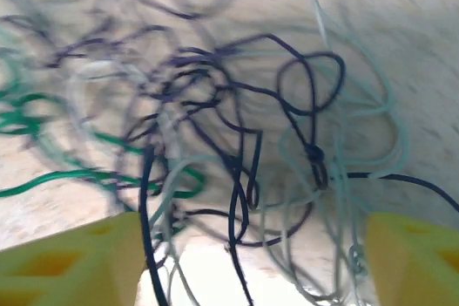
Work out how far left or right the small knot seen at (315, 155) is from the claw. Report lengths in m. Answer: 0.024m to the right
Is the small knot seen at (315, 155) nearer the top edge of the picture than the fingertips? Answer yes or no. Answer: yes
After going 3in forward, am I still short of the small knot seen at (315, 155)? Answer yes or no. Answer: no
